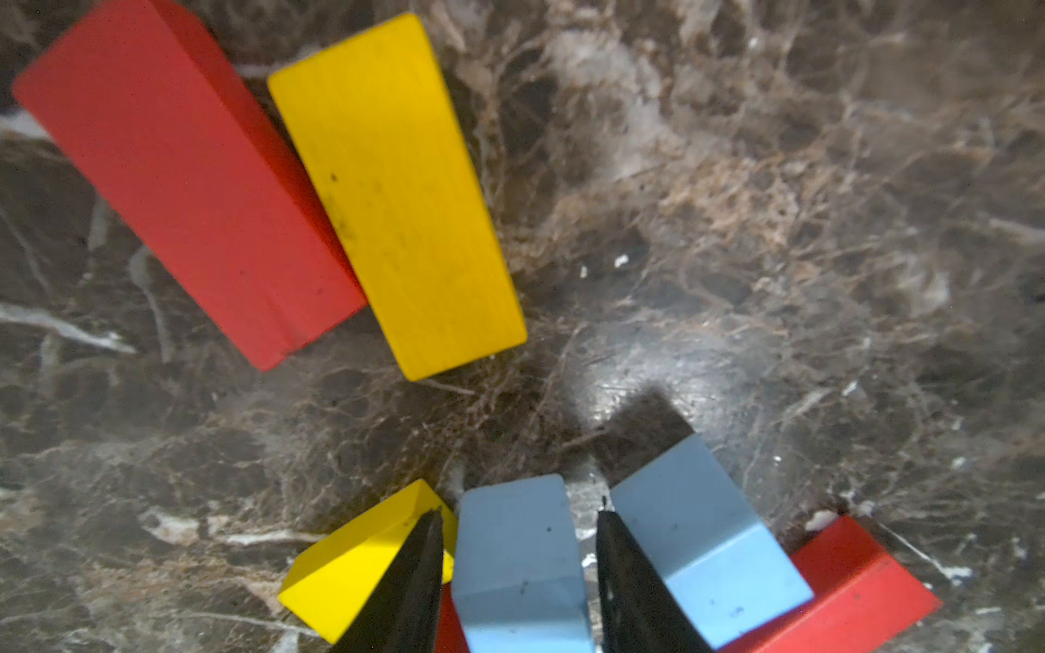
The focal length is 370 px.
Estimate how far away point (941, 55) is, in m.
0.076
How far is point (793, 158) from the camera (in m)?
0.082
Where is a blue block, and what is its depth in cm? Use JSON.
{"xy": [731, 577], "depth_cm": 7.9}
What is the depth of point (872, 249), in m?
0.088
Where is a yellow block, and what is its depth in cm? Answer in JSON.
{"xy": [364, 105], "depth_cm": 6.4}
